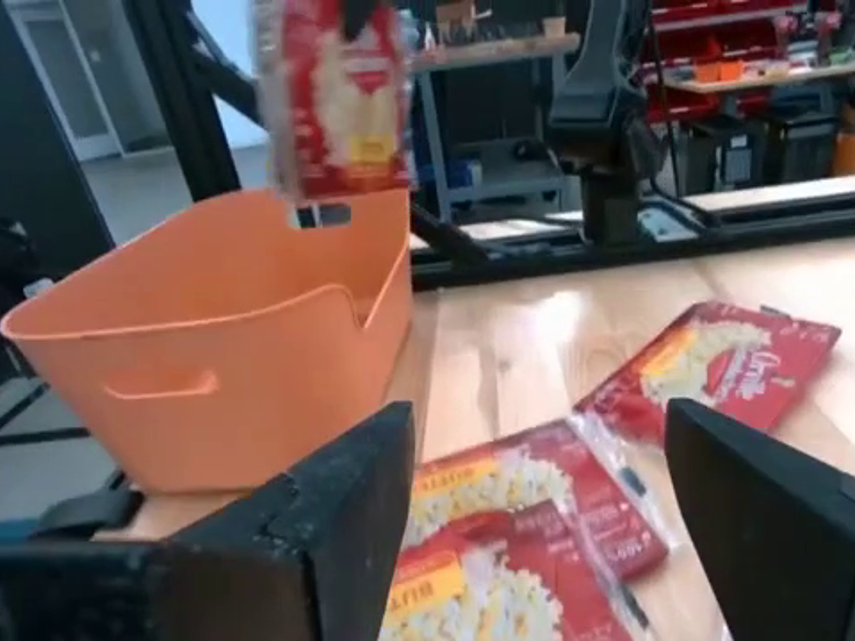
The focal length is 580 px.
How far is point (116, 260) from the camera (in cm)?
37.4
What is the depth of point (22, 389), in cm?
223.6
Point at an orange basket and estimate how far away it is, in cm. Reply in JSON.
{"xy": [212, 344], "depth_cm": 26.2}
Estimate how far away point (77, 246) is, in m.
2.705
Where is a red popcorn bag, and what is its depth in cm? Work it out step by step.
Position in the image: (330, 70)
Edge pixels: (261, 101), (407, 97)
Size in pixels = sqrt((407 - 261)^2 + (101 - 97)^2) = 146 px
True size: about 7.2 cm
Distance = focal length * true size / size in pixels = 580 * 7.2 / 146 = 28.6 cm
